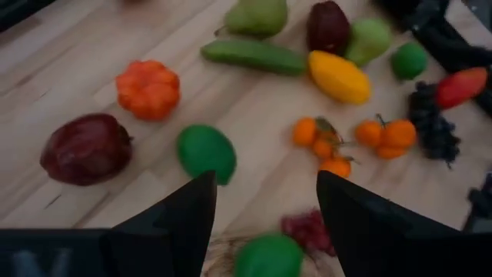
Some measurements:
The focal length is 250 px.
gap fingertips the round green toy lime @ (205, 149)	19.9 cm.
gripper advance to level with the dark red apple @ (86, 155)	13.6 cm.
the dark red apple @ (86, 155) L-R distance from jaws	17.6 cm left.
